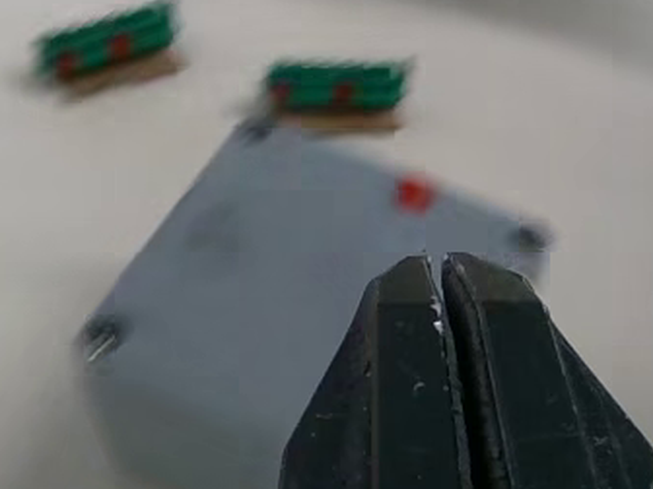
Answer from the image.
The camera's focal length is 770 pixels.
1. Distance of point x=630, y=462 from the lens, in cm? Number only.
6.2
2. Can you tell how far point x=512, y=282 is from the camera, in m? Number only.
0.078
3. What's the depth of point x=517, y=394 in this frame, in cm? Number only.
6.4
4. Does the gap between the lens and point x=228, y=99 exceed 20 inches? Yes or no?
No
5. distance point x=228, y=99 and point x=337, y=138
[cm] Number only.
4.0
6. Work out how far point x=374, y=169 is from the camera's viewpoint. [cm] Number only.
17.2
